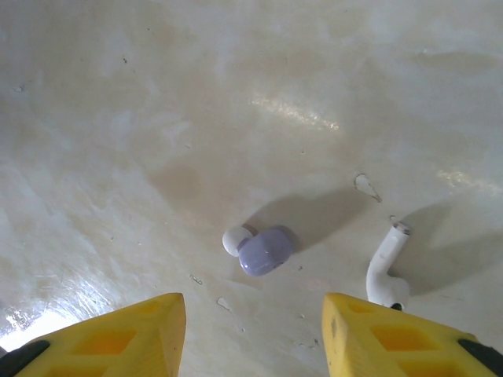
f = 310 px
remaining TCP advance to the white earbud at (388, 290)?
around 1.3 cm
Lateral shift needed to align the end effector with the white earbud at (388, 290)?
right 4.8 cm
